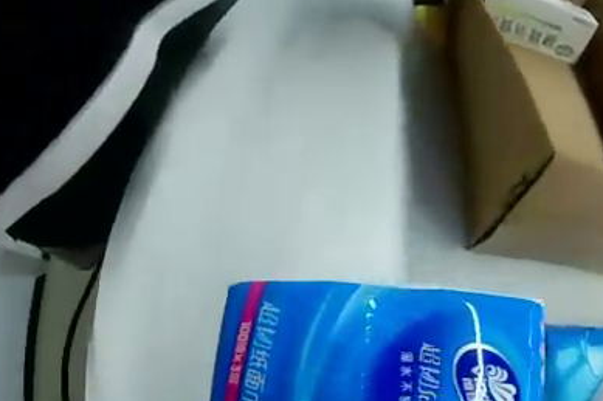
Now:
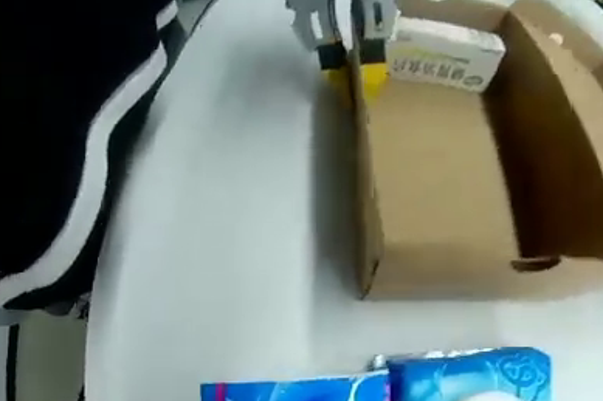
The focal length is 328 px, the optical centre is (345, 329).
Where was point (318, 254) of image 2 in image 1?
[412, 192]
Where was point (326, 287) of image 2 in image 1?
[420, 232]
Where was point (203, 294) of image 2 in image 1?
[261, 224]
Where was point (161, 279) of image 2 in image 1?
[207, 204]
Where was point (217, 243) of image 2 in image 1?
[285, 167]
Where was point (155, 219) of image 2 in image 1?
[207, 139]
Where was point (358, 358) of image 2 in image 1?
hidden
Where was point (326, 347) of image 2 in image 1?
hidden
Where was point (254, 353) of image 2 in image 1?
hidden
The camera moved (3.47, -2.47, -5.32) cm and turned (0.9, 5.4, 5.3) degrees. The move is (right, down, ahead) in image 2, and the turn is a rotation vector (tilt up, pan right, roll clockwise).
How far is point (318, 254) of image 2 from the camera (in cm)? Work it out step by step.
Match in image 1: (412, 192)
Lens distortion: too large to triangulate
Depth by eye ≈ 22.5 cm
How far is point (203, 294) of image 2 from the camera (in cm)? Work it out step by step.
Match in image 1: (261, 224)
Lens distortion: too large to triangulate
Depth by eye ≈ 21.7 cm
